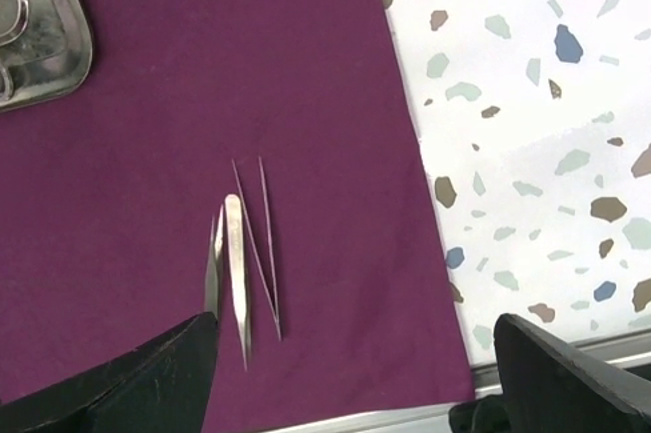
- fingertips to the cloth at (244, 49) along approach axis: 19.9 cm.
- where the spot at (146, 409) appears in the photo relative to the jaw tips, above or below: Below.
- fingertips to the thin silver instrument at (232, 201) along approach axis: 16.4 cm.
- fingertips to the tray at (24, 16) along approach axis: 21.6 cm.
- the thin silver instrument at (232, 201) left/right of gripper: Left.
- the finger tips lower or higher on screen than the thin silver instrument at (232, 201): Lower.
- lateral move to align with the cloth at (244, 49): Left: 6.4 cm.
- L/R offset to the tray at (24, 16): Left: 19.1 cm.
